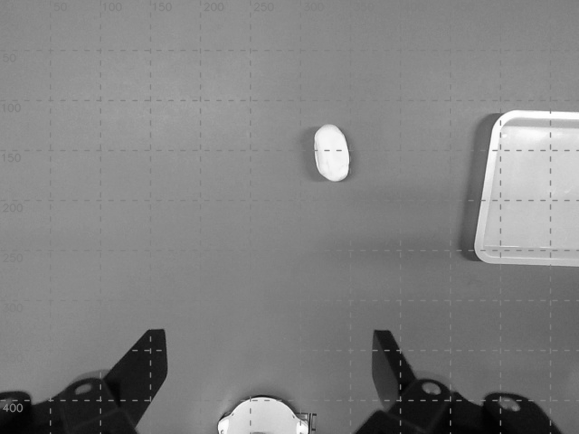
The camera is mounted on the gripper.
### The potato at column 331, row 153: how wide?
0.055 metres

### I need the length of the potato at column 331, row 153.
0.091 metres

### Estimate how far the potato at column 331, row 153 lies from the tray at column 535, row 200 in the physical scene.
0.376 metres

